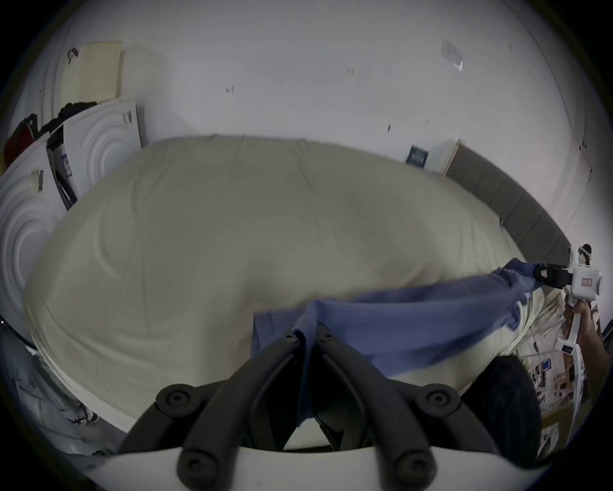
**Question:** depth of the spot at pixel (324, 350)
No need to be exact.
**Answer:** about 8 centimetres

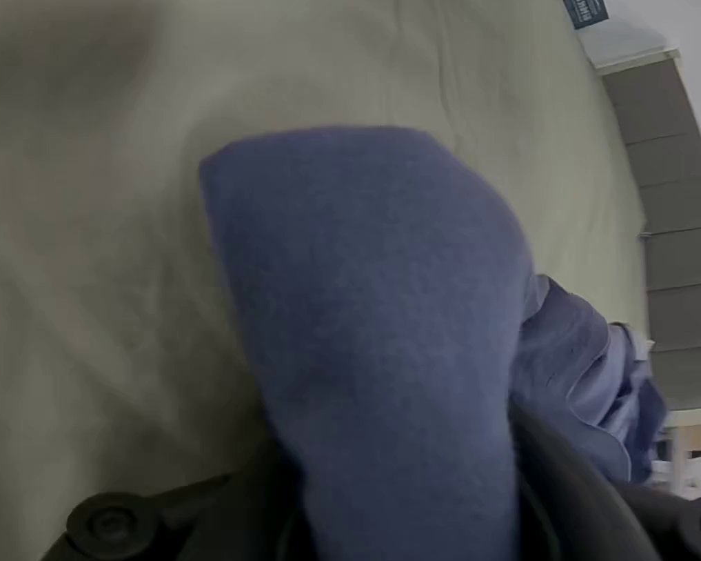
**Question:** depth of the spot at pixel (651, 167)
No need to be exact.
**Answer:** about 88 centimetres

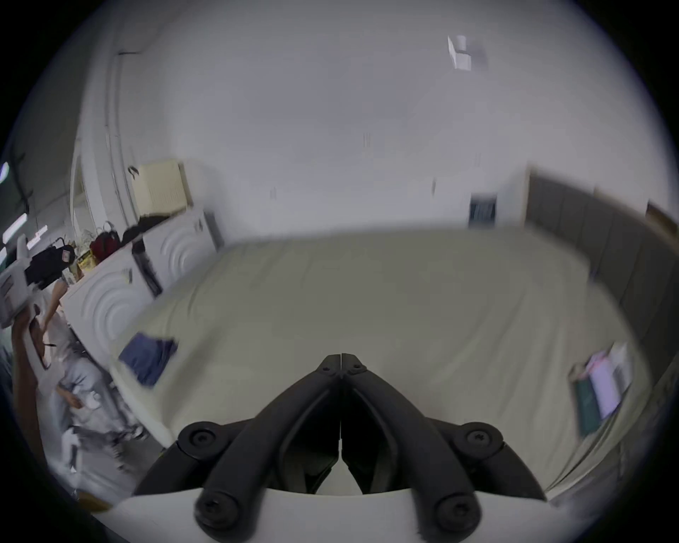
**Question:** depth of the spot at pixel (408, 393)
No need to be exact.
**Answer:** about 32 centimetres

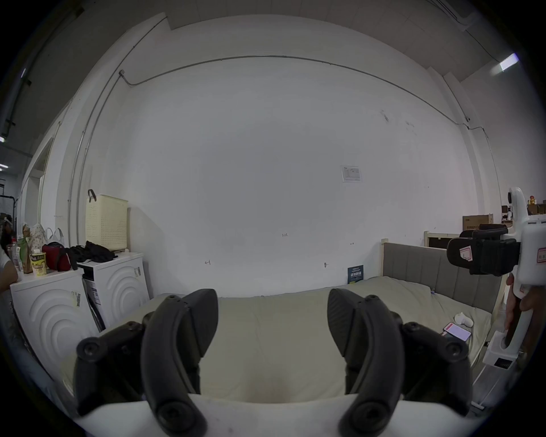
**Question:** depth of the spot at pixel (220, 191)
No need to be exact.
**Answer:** about 127 centimetres

